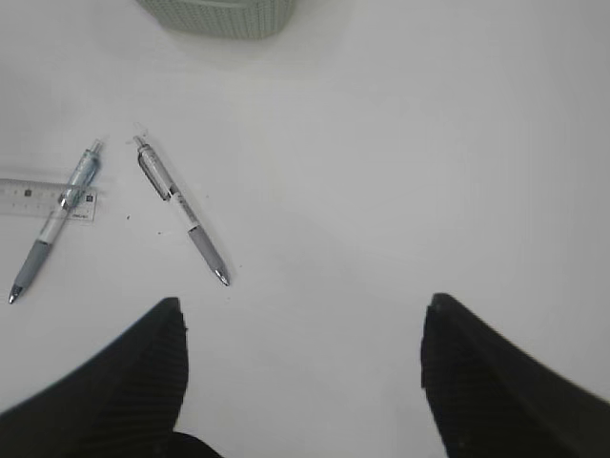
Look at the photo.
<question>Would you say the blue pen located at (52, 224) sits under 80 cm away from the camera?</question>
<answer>Yes</answer>
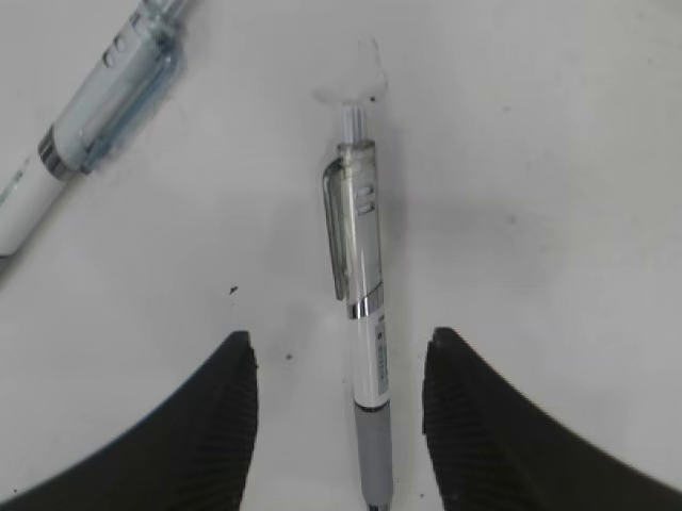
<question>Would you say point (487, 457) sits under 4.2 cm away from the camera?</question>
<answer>No</answer>
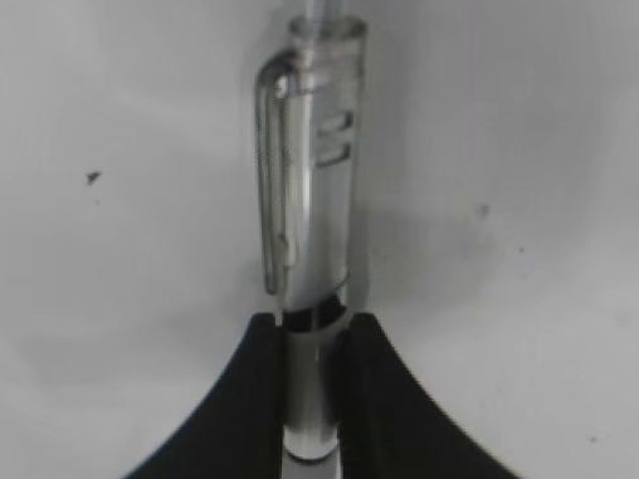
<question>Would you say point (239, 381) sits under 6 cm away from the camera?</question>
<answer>No</answer>
